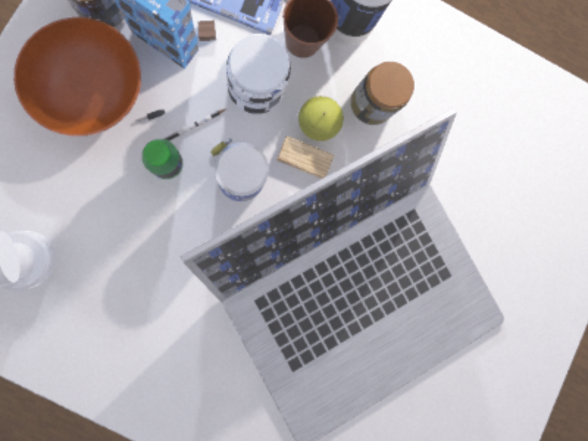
The distance between the lens and the point at (193,140) is 82.1 cm.
The Euclidean distance from the point at (127,413) to the bottle at (162,159) measures 34.7 cm.
The jar at (257,74) appears at a camera distance of 71.1 cm.
The bottle at (162,159) is at a depth of 71.5 cm.
